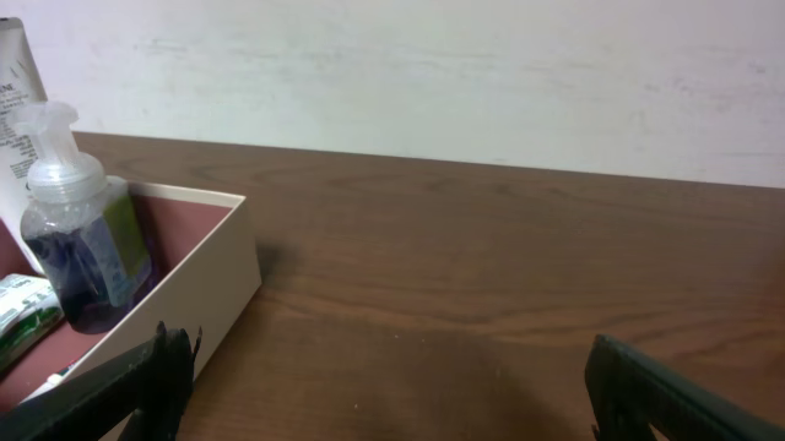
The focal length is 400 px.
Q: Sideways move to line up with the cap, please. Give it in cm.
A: Left: 21.4cm
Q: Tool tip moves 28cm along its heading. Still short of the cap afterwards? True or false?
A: False
